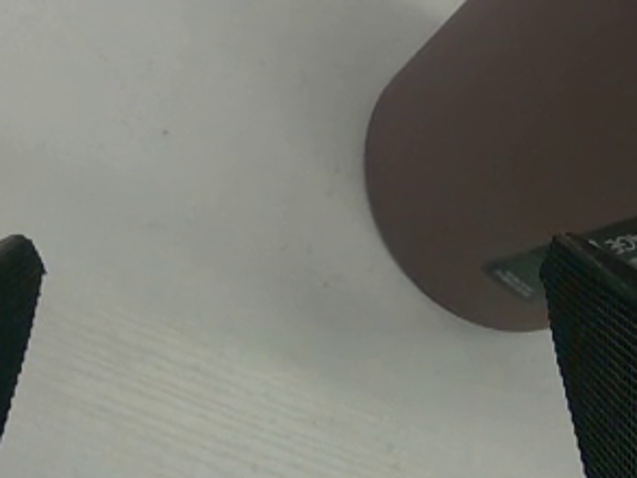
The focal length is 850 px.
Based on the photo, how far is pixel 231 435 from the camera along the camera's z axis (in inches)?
14.06

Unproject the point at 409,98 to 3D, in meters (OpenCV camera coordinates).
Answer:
(0.041, -0.063, 0.377)

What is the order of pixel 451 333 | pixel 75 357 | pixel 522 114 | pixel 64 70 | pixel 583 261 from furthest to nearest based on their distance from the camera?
pixel 451 333 > pixel 64 70 > pixel 75 357 > pixel 522 114 > pixel 583 261

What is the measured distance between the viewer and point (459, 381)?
408 mm

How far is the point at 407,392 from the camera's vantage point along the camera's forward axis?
395 millimetres

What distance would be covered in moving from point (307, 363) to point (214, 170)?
0.314 ft

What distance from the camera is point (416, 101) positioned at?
0.371 metres

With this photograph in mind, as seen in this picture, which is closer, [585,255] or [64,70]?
[585,255]

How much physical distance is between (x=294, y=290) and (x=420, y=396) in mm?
77

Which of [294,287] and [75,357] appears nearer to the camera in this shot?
[75,357]

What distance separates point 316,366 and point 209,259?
0.218 ft

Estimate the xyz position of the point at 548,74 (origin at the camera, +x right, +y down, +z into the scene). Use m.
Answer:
(0.077, -0.055, 0.280)

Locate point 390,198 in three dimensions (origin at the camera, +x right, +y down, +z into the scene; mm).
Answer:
(33, -19, 393)

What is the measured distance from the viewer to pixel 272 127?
401 mm

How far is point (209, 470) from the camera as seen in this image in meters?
0.350

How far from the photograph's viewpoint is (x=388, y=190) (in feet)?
1.292

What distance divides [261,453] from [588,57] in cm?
20.6

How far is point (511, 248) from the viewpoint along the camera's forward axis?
336mm

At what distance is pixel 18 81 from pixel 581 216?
236mm

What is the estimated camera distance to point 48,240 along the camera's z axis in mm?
347

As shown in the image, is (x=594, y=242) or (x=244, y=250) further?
(x=244, y=250)

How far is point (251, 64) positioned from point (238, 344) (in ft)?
0.441

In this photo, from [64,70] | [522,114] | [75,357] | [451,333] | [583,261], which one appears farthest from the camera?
[451,333]
